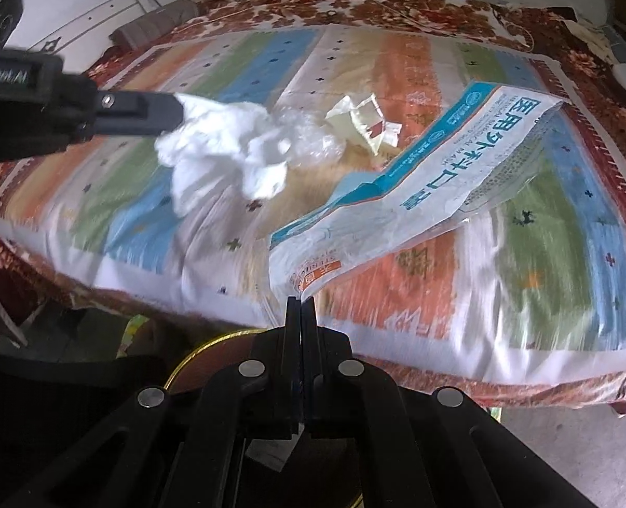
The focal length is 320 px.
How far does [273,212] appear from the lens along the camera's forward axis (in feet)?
1.201

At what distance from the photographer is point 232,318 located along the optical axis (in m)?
0.347

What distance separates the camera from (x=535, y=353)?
10.46 inches

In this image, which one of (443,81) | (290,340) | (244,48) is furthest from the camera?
(244,48)

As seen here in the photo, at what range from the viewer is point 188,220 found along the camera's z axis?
0.372 metres

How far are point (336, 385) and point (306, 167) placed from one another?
36.2 centimetres

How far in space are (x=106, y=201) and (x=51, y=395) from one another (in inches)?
12.07

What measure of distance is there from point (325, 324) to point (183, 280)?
16.8 cm

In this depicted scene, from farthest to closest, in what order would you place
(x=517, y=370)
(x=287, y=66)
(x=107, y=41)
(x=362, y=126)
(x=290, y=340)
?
1. (x=107, y=41)
2. (x=287, y=66)
3. (x=362, y=126)
4. (x=517, y=370)
5. (x=290, y=340)

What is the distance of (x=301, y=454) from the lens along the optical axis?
454 millimetres

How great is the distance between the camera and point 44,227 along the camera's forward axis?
1.374 ft

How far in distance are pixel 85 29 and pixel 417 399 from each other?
159.0 centimetres

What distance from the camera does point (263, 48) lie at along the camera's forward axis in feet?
2.316

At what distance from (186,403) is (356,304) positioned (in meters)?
0.248

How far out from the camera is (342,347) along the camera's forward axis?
9.4 centimetres

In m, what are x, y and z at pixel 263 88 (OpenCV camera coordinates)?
(-0.096, -0.327, 0.567)

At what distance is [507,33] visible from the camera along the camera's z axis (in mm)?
693

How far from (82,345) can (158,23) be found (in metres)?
1.287

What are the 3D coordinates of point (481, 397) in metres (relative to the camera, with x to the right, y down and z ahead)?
(0.209, 0.180, 0.326)

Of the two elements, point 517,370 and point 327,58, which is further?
point 327,58

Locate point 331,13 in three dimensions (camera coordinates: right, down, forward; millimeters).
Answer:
(73, -795, 839)

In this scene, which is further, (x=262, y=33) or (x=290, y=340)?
(x=262, y=33)

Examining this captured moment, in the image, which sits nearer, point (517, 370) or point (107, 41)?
point (517, 370)
